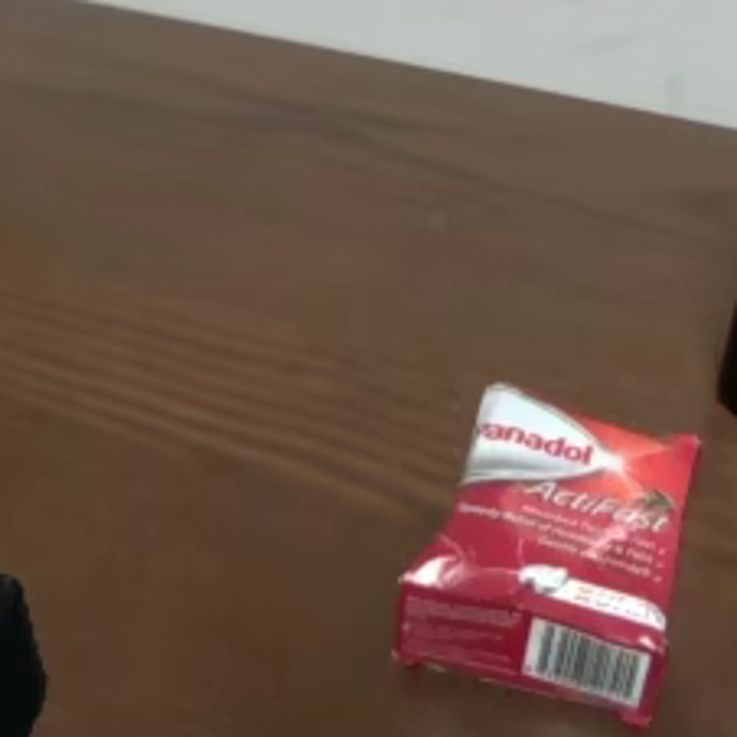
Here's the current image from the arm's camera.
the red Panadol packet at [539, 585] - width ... 6 cm.
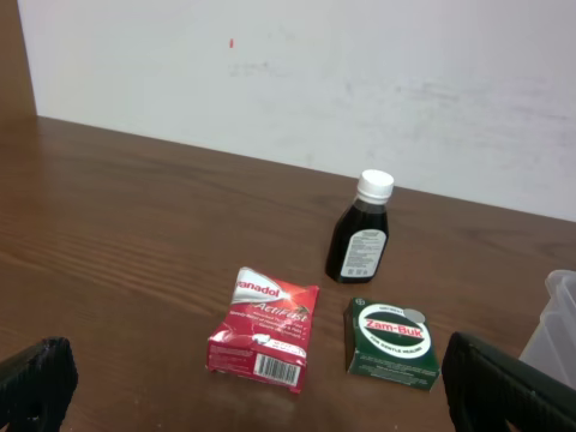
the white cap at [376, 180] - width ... 3 cm.
